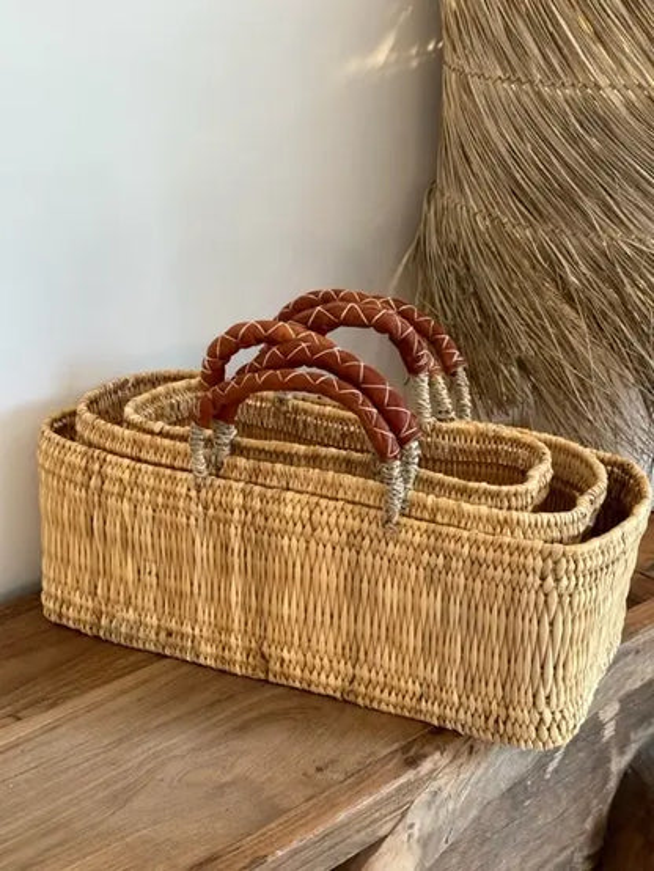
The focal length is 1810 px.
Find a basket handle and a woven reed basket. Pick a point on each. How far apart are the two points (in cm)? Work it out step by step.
Basket handle: pixel (302, 384), depth ≈ 116.5 cm
Woven reed basket: pixel (337, 560), depth ≈ 119.3 cm
Difference in the image plane ≈ 11.8 cm
Depth difference = 119.3 - 116.5 = 2.8 cm
Straight-line distance = sqrt(difference in the image plane^2 + depth difference^2) = sqrt(11.8^2 + 2.8^2) = 12.1 cm
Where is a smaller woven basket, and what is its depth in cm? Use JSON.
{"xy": [332, 458], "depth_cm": 125.5}
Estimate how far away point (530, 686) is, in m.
1.17
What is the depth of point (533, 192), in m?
1.41
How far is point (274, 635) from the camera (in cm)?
123.0
